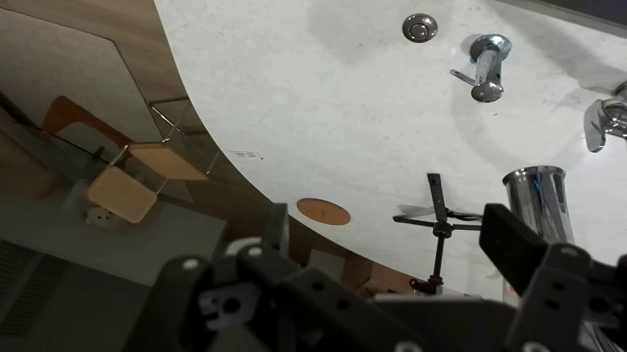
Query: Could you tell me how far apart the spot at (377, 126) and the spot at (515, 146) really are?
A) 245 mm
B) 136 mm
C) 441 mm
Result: A) 245 mm
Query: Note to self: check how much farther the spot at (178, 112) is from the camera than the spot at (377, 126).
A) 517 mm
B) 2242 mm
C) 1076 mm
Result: B) 2242 mm
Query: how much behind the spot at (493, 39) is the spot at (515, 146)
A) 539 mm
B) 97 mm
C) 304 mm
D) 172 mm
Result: D) 172 mm
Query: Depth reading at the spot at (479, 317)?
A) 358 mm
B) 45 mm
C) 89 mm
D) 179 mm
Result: C) 89 mm
